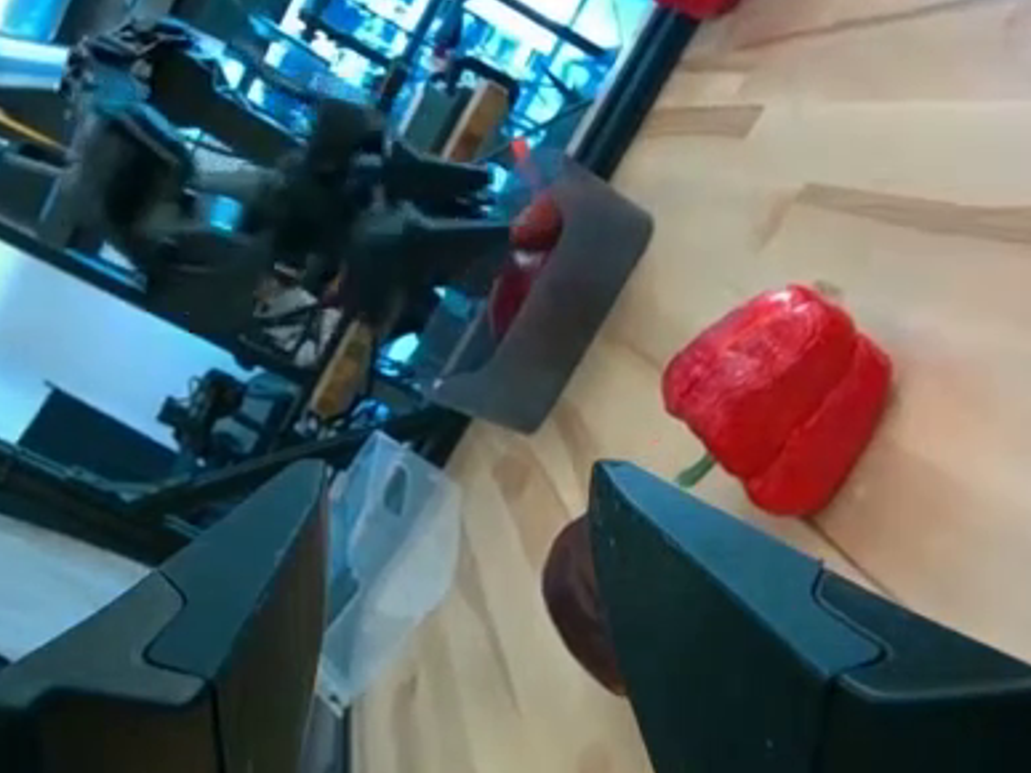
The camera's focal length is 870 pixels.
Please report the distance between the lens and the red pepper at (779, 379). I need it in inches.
approx. 12.1 in
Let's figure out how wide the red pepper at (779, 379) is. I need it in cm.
approx. 6.8 cm
